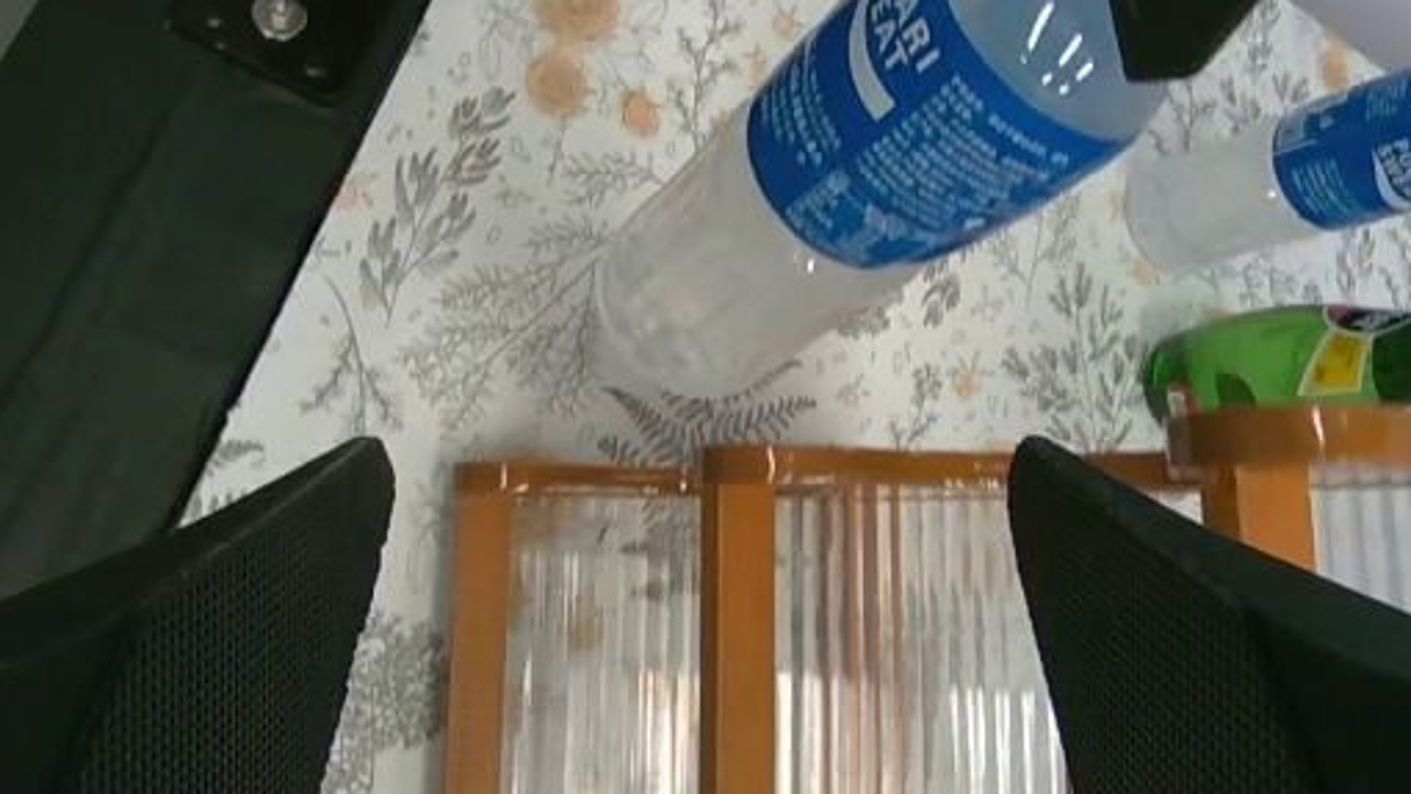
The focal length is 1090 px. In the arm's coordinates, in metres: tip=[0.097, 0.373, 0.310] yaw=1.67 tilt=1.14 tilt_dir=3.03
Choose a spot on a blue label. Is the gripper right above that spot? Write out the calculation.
Blue label: at (892, 148)
Spot straight below the gripper: (377, 527)
Error right in the image ~ 0.058 m
Error up in the image ~ 0.068 m
Image right, in the arm's axes = (cos(yaw), sin(yaw)) = (cos(1.67), sin(1.67)) = (-0.099, 0.995)
Image up, in the arm's axes = (-sin(yaw), cos(yaw)) = (-0.995, -0.099)
Move = error right * image right + error up * image up = 0.058 * (-0.099, 0.995) + 0.068 * (-0.995, -0.099) = (-0.073, 0.051) m
Goal = tip + move = (0.097, 0.373) + (-0.073, 0.051) = (0.024, 0.424) m
Distance to move = sqrt((-0.073)**2 + 0.051**2) = 0.089 m
Lined up (within 0.02 m)? 0.089 >= 0.02, so no
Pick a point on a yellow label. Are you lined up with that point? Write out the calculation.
Yellow label: at (1334, 369)
Spot straight below the gripper: (377, 527)
Error right in the image ~ 0.394 m
Error up in the image ~ 0.071 m
Image right, in the arm's axes = (cos(yaw), sin(yaw)) = (cos(1.67), sin(1.67)) = (-0.099, 0.995)
Image up, in the arm's axes = (-sin(yaw), cos(yaw)) = (-0.995, -0.099)
Move = error right * image right + error up * image up = 0.394 * (-0.099, 0.995) + 0.071 * (-0.995, -0.099) = (-0.110, 0.385) m
Goal = tip + move = (0.097, 0.373) + (-0.110, 0.385) = (-0.013, 0.758) m
Distance to move = sqrt((-0.110)**2 + 0.385**2) = 0.400 m
Lined up (within 0.02 m)? 0.400 >= 0.02, so no
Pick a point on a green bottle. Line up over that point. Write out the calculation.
Green bottle: at (1279, 355)
Spot straight below the gripper: (377, 527)
Error right in the image ~ 0.390 m
Error up in the image ~ 0.082 m
Image right, in the arm's axes = (cos(yaw), sin(yaw)) = (cos(1.67), sin(1.67)) = (-0.099, 0.995)
Image up, in the arm's axes = (-sin(yaw), cos(yaw)) = (-0.995, -0.099)
Move = error right * image right + error up * image up = 0.390 * (-0.099, 0.995) + 0.082 * (-0.995, -0.099) = (-0.120, 0.380) m
Goal = tip + move = (0.097, 0.373) + (-0.120, 0.380) = (-0.023, 0.753) m
Distance to move = sqrt((-0.120)**2 + 0.380**2) = 0.398 m
Already lined up (within 0.02 m)? 0.398 >= 0.02, so no
